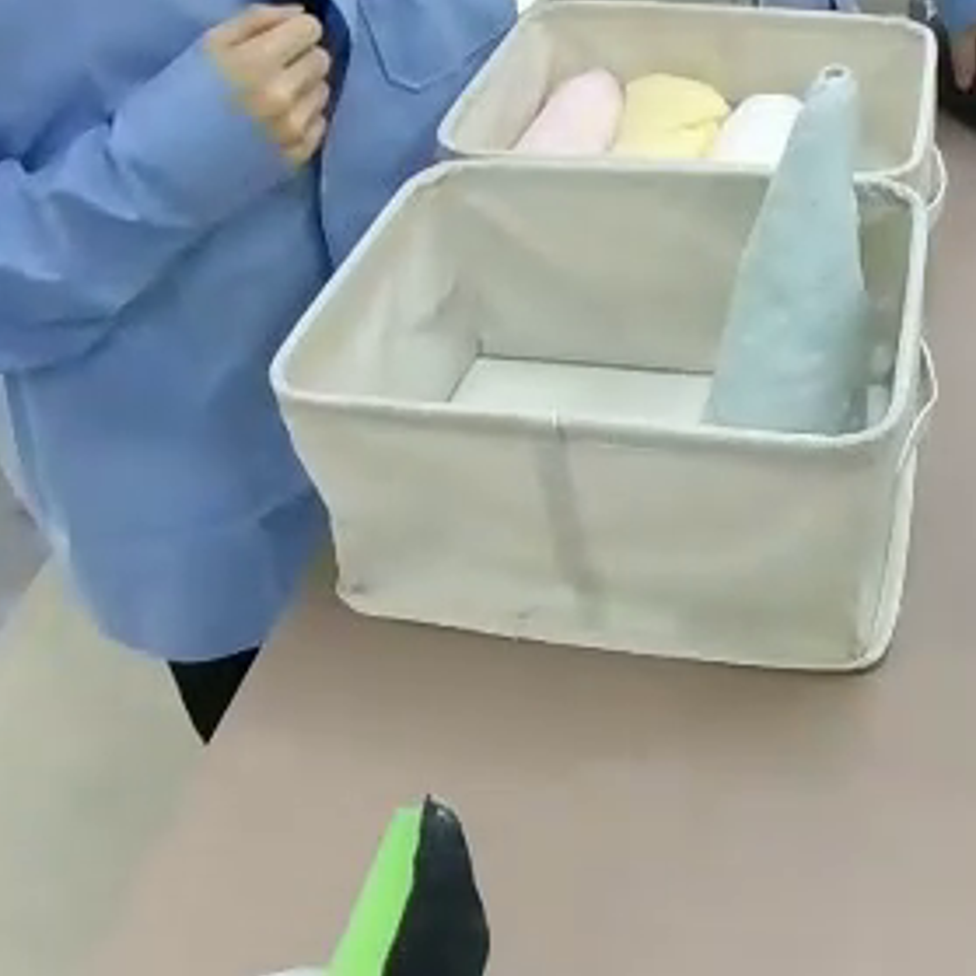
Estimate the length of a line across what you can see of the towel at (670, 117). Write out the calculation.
True span ≈ 6.7 cm
Opposite edges: (623, 112), (720, 124)
Span in the image = √((720 - 623)² + (124 - 112)²) = 98 px
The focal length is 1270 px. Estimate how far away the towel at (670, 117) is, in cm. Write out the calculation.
Distance from the camera = focal length · true span / span in the image = 1270 · 6.7 / 98 = 86.8 cm
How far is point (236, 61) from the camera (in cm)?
57.1
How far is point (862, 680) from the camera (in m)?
0.581
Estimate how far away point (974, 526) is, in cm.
65.2
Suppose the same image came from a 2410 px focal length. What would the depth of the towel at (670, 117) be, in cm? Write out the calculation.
Distance from the camera = focal length · true span / span in the image = 2410 · 6.7 / 98 = 164.8 cm
